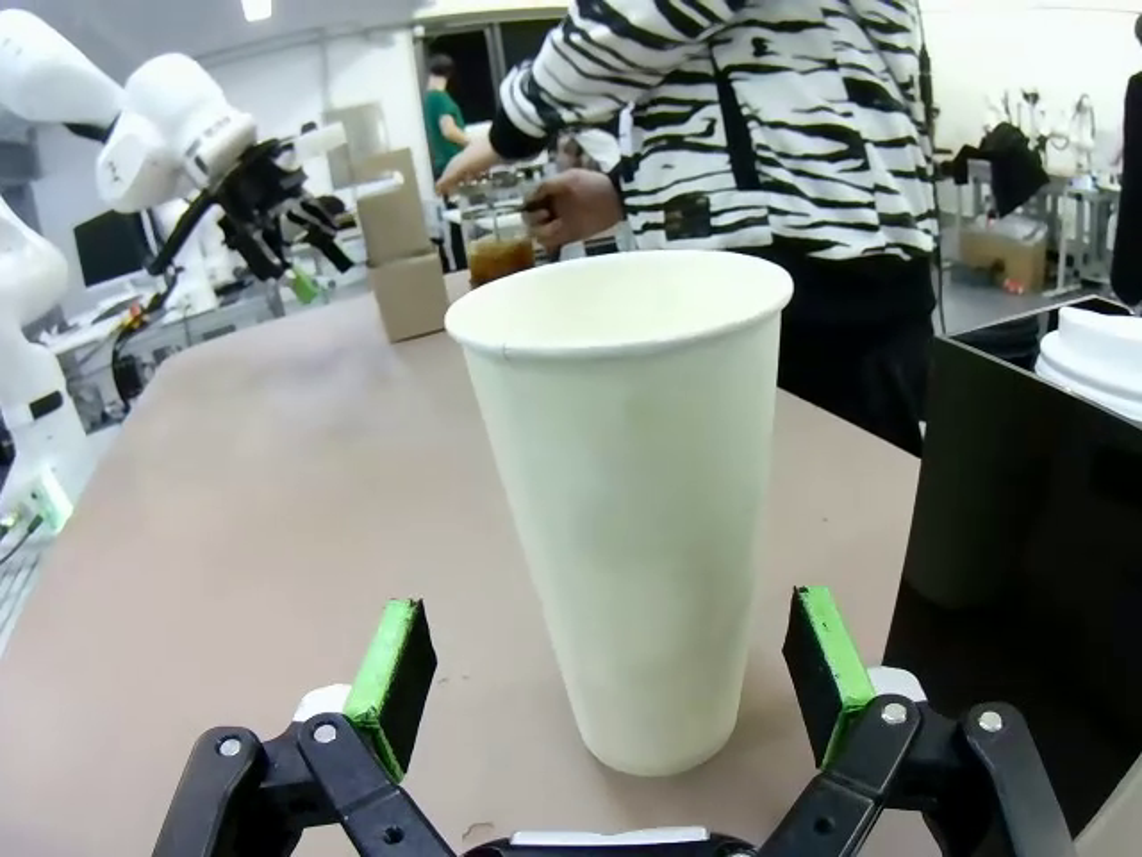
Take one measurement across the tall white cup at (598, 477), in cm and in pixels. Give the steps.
True span ≈ 15.1 cm
Edges: (571, 706), (625, 254)
Span in pixels = √((625 - 571)² + (706 - 254)²) = 455 px
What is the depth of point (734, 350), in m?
0.132
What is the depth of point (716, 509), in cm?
15.2
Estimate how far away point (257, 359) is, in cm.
79.1
